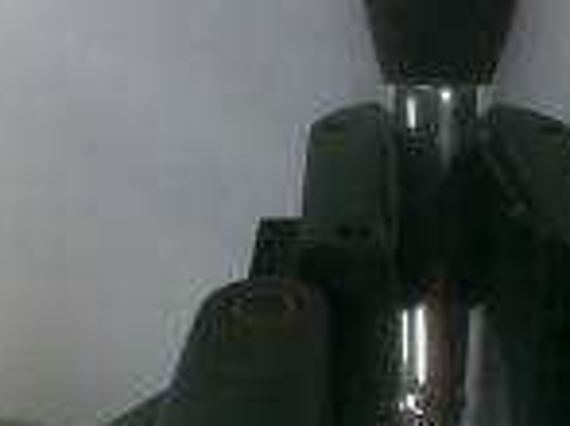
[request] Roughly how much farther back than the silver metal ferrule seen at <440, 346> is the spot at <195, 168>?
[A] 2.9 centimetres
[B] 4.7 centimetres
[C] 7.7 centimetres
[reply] A
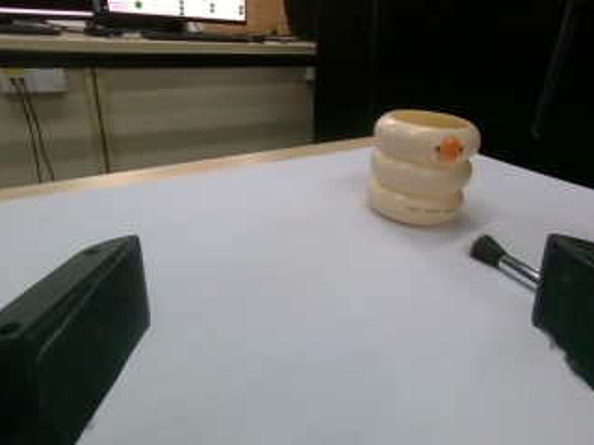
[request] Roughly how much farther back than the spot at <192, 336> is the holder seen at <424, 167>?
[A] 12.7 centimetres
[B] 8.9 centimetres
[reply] A
